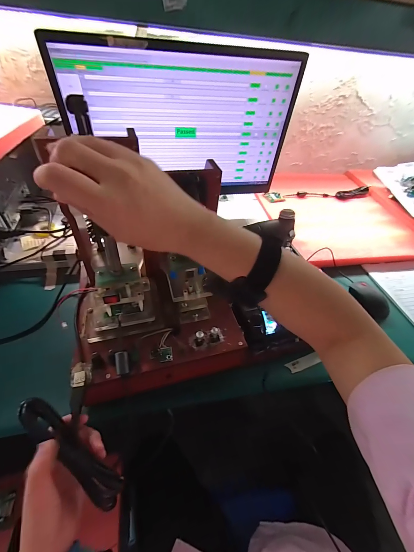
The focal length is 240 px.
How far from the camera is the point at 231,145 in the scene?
1.948 ft

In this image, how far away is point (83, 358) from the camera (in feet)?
1.121

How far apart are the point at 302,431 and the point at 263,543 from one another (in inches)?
6.84

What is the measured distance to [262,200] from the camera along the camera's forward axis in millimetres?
788

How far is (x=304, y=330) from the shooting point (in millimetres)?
265

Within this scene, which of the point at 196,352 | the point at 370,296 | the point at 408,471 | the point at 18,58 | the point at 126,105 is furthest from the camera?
the point at 18,58

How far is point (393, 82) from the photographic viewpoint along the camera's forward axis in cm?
78.6

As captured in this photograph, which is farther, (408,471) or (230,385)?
(230,385)

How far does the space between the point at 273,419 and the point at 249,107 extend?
25.96 inches

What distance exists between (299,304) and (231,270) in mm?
80

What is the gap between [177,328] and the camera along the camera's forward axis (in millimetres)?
390

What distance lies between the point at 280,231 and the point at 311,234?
0.425 meters

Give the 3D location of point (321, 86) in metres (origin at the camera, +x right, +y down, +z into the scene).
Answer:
(0.351, -0.582, 0.746)

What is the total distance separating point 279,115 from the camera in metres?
0.560

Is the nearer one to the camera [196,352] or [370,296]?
[196,352]

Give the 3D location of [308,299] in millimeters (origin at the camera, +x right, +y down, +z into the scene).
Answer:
(103, 24, 247)

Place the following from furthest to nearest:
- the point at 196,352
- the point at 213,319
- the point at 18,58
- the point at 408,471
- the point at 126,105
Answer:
1. the point at 18,58
2. the point at 126,105
3. the point at 213,319
4. the point at 196,352
5. the point at 408,471

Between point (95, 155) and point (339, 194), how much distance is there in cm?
85.0

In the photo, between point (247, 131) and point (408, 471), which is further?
point (247, 131)

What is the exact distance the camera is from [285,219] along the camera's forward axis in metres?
0.508

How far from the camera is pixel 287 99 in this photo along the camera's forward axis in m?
0.537

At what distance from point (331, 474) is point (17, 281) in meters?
0.697

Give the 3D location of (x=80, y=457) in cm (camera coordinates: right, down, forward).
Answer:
(-14.2, 20.4, 27.3)
